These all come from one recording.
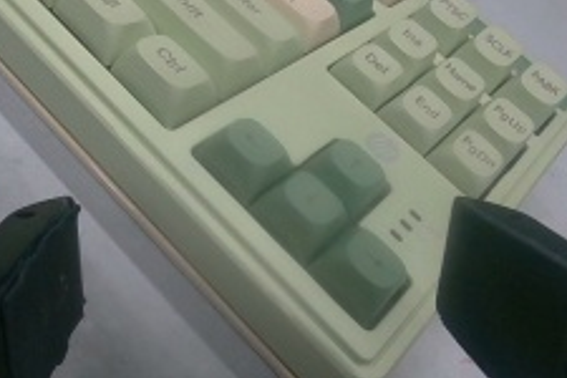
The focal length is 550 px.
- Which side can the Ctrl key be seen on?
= left
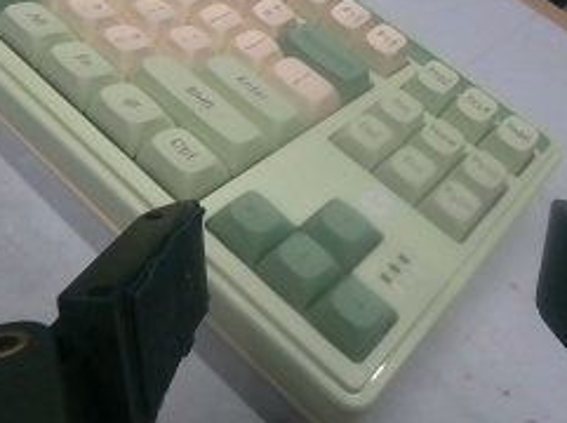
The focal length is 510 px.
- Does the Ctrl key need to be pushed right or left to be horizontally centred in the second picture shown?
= right
